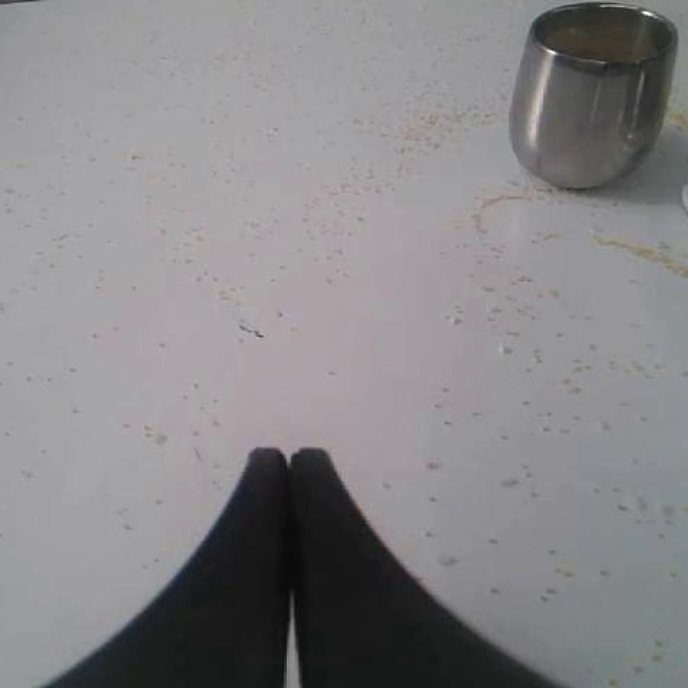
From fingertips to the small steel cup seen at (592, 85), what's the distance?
291 mm
